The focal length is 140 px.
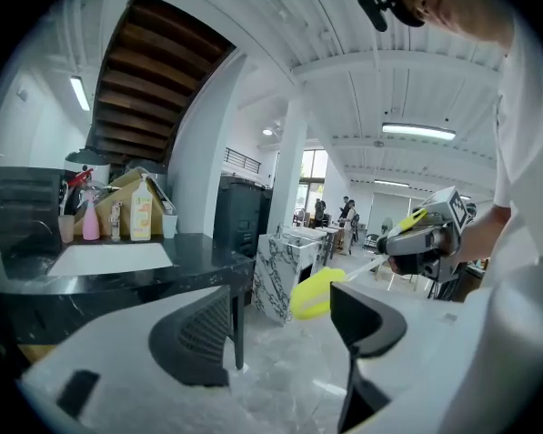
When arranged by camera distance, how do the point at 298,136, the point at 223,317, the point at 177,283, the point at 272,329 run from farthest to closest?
1. the point at 298,136
2. the point at 272,329
3. the point at 177,283
4. the point at 223,317

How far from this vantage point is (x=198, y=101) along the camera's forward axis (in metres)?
1.57

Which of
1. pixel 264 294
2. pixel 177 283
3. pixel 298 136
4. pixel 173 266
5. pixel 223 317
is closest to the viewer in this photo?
pixel 223 317

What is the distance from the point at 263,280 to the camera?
50.77 inches

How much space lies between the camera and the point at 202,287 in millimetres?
394

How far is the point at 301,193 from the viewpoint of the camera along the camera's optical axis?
511.7cm

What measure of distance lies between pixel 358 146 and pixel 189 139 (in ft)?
10.15

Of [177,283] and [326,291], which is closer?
[326,291]

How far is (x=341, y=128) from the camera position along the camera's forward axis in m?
2.32

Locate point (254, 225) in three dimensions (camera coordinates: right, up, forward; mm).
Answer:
(-212, -100, 1666)

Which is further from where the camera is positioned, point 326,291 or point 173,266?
point 173,266

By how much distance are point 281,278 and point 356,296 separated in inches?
48.15

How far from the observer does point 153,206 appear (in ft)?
1.97

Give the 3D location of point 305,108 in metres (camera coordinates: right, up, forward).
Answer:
(0.449, 1.505, 1.585)

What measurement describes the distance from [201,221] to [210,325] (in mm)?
1214

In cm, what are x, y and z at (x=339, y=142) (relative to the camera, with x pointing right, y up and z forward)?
(152.9, 170.7, 269.2)

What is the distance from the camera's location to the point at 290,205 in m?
1.68

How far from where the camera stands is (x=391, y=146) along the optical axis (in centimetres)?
194.6

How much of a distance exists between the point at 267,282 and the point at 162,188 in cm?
161.1

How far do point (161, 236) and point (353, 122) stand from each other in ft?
10.20

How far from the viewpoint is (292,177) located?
1618 millimetres

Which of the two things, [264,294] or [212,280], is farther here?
[264,294]

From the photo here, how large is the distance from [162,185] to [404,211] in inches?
260.56
